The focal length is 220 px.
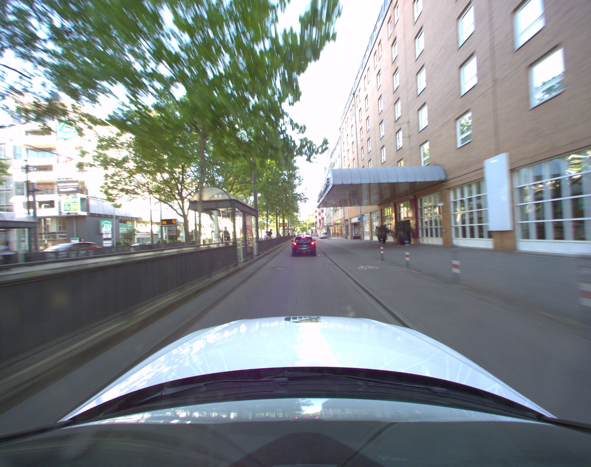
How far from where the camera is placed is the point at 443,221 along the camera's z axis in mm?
14891

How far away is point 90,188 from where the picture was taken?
41.5 m

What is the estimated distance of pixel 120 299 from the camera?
3144 millimetres

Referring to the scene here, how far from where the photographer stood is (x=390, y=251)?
14.8 meters

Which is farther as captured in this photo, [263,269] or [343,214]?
[343,214]

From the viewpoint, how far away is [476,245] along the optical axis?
1246cm

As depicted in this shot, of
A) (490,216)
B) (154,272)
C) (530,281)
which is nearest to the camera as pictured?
(154,272)

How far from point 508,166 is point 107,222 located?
58972 mm

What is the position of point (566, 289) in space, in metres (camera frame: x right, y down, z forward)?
(5.58, 1.19, 4.63)

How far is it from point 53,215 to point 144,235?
19257mm

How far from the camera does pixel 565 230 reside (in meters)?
9.44

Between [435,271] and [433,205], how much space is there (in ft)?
35.3

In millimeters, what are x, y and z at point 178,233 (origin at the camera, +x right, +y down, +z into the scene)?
(-30240, 212, 55152)

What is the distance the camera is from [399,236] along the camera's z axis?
18.2 metres

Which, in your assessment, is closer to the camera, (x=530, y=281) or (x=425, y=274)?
(x=530, y=281)

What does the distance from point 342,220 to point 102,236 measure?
47.9m

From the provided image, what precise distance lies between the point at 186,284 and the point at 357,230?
39.1 metres

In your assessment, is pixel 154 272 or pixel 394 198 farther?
pixel 394 198

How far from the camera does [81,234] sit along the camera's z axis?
40.1 m

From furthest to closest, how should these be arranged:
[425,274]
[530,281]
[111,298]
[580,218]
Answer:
[580,218]
[425,274]
[530,281]
[111,298]

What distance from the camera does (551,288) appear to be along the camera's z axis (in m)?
4.80

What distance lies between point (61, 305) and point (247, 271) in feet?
21.2

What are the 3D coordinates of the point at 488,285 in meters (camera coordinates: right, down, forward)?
(4.59, 1.27, 5.37)
